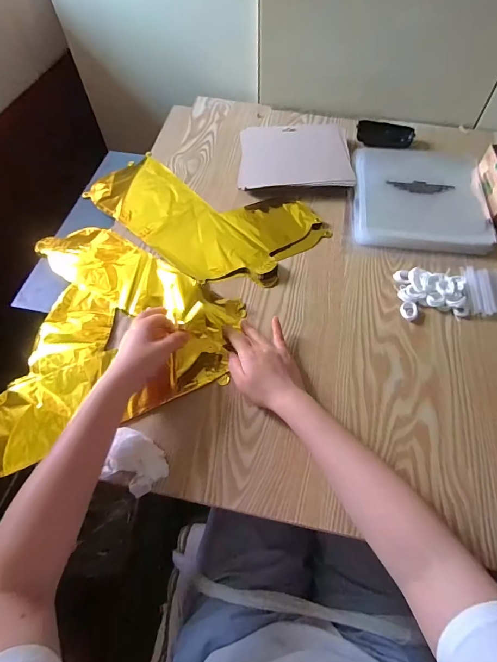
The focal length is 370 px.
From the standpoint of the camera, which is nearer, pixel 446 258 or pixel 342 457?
pixel 342 457

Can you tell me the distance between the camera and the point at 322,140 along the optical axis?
715mm

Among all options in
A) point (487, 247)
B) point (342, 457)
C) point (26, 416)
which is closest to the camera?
point (342, 457)

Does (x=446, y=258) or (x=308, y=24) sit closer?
(x=446, y=258)

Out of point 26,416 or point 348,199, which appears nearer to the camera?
point 26,416

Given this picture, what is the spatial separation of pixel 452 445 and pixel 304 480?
0.19m

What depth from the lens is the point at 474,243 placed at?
590mm

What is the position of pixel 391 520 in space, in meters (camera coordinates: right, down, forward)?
(0.131, 0.173, 0.340)

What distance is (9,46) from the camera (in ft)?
3.06

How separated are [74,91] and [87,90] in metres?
0.03

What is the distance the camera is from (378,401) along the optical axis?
48.3cm

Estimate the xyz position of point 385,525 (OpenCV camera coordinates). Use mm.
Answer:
(127, 180, 344)

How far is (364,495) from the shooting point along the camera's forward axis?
1.186 feet

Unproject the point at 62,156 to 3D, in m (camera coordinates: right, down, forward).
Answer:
(-0.492, -0.464, 0.984)

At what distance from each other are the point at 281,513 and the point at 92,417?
0.764 ft

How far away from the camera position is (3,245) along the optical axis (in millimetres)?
895

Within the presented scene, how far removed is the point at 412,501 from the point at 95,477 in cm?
31.6

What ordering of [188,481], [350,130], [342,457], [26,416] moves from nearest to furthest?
[342,457] < [188,481] < [26,416] < [350,130]

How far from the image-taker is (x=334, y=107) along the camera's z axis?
832mm

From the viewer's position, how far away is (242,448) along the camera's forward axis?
0.45m

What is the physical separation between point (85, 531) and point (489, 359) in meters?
0.86

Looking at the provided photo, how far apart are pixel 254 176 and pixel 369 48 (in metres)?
0.37

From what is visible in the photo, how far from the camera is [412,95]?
79.4 cm
